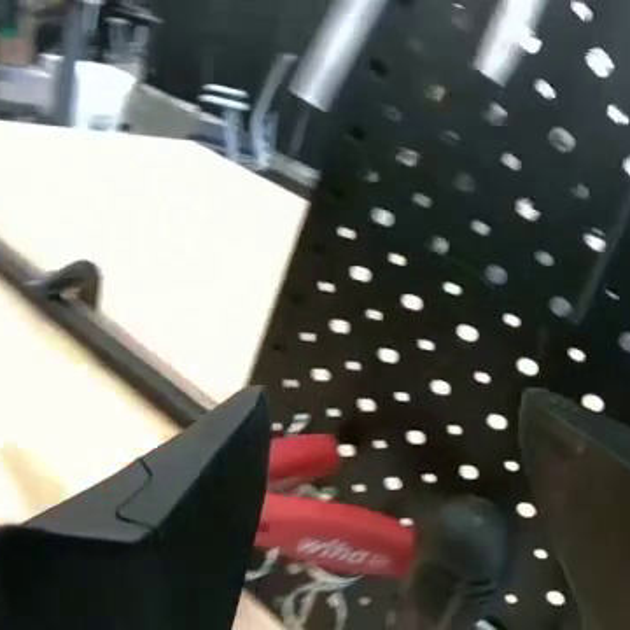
Operator: Looking at this frame, should the TCP go left to align with the red handle at column 342, row 536?
1. No 2. Yes
Robot: 2.
Operator: From the wrist camera's point of view, how high or low is the red handle at column 342, row 536 relative to the gripper's aim?
1. down by 9 cm 2. up by 9 cm
Robot: 1.
Operator: Determine if the end effector, advanced 4 cm along its pointing direction, would still be short of the red handle at column 342, row 536.
1. Yes 2. No
Robot: 1.
